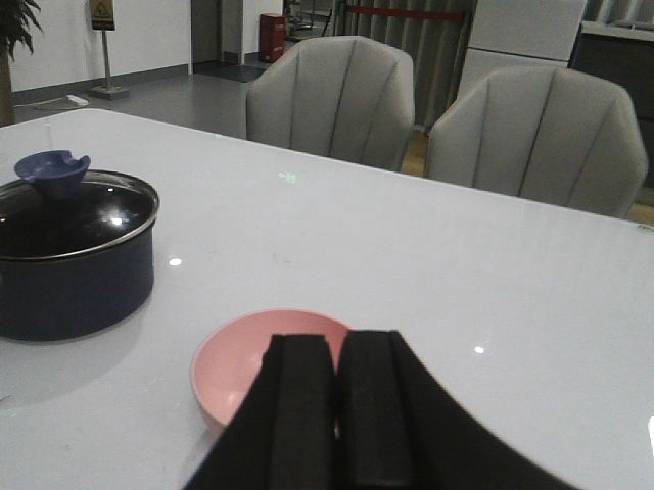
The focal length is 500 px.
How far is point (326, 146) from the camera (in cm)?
148.4
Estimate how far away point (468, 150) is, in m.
1.27
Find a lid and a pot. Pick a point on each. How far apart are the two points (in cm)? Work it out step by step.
Lid: pixel (112, 206), depth ≈ 49.0 cm
Pot: pixel (76, 225), depth ≈ 45.5 cm
Difference across the image ≈ 2.6 cm
Depth difference = 49.0 − 45.5 = 3.5 cm
Straight-line distance = √(difference across the image² + depth difference²) = √(2.6² + 3.5²) = 4.4 cm
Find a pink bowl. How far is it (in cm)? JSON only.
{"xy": [228, 357], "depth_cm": 39.2}
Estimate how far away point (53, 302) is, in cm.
42.9
